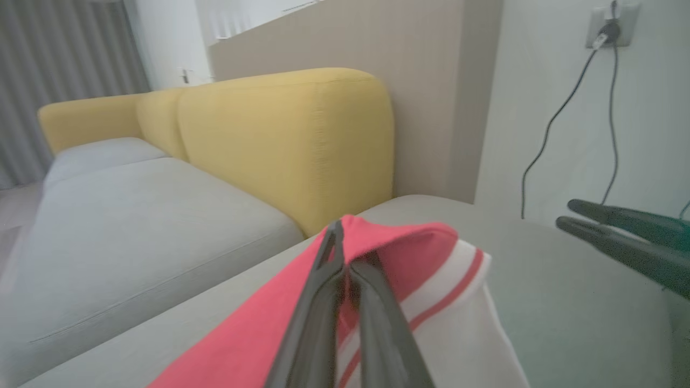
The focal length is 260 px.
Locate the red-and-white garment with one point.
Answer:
(432,291)

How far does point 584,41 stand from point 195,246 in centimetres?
102.6

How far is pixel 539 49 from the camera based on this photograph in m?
0.68

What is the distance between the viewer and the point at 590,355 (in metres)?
0.27

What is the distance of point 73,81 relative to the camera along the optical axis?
2448 mm

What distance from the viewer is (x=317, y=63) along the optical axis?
0.93m

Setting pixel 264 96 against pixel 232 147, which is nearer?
pixel 264 96

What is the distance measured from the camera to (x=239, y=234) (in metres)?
0.59

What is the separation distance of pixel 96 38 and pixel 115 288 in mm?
3439

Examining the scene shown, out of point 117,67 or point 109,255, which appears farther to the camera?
point 117,67

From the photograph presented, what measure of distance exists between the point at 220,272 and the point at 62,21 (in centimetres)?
352.1

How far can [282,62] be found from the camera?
1.08 m

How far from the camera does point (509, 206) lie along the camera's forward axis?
870 mm

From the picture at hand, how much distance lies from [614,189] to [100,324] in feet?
3.82

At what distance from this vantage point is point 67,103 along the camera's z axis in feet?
6.25

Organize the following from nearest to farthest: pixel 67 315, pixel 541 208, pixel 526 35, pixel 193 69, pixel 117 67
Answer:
pixel 67 315
pixel 526 35
pixel 541 208
pixel 193 69
pixel 117 67

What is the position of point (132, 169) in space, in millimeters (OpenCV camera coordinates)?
(-909, -156, 1102)

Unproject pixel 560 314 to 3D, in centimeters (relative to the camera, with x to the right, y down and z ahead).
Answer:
(26.9, 13.6, 31.7)
